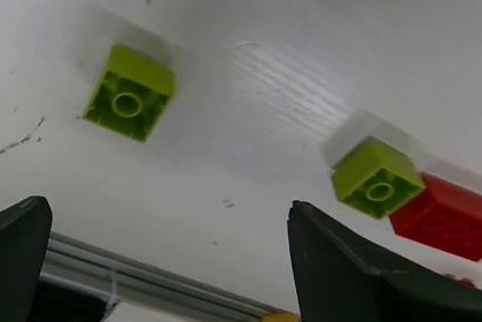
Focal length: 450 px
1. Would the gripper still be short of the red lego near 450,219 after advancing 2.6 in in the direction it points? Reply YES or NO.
NO.
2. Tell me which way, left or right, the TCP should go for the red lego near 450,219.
right
